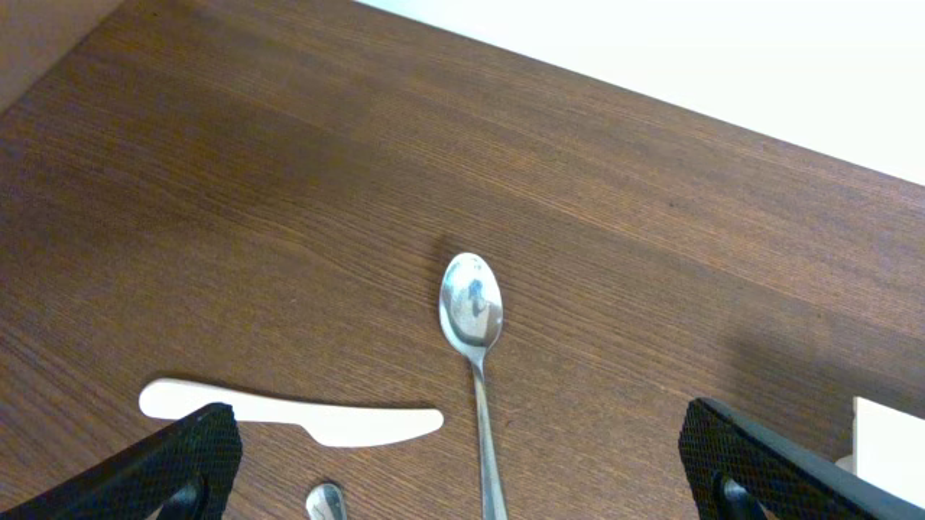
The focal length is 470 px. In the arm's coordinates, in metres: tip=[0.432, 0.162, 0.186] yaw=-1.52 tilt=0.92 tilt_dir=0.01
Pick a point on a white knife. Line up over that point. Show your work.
White knife: at (344, 426)
Spot straight below the gripper: (442, 472)
Offset right in the picture ≈ -0.059 m
Offset up in the picture ≈ 0.024 m
Picture right, in the arm's axes = (cos(yaw), sin(yaw)) = (cos(-1.52), sin(-1.52)) = (0.051, -0.999)
Picture up, in the arm's axes = (-sin(yaw), cos(yaw)) = (0.999, 0.051)
Move = offset right × picture right + offset up × picture up = -0.059 × (0.051, -0.999) + 0.024 × (0.999, 0.051) = (0.021, 0.060) m
Target = tip + move = (0.432, 0.162) + (0.021, 0.060) = (0.453, 0.222) m
Length of the move = √(0.021² + 0.060²) = 0.064 m
Already lined up (within 0.02 m)? 0.064 ≥ 0.02, so no
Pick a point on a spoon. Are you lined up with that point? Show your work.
Spoon: at (470, 293)
Spot straight below the gripper: (442, 472)
Offset right in the picture ≈ 0.013 m
Offset up in the picture ≈ 0.102 m
Picture right, in the arm's axes = (cos(yaw), sin(yaw)) = (cos(-1.52), sin(-1.52)) = (0.051, -0.999)
Picture up, in the arm's axes = (-sin(yaw), cos(yaw)) = (0.999, 0.051)
Move = offset right × picture right + offset up × picture up = 0.013 × (0.051, -0.999) + 0.102 × (0.999, 0.051) = (0.103, -0.008) m
Target = tip + move = (0.432, 0.162) + (0.103, -0.008) = (0.535, 0.154) m
Length of the move = √(0.103² + (-0.008)²) = 0.103 m
Lined up (within 0.02 m)? 0.103 ≥ 0.02, so no
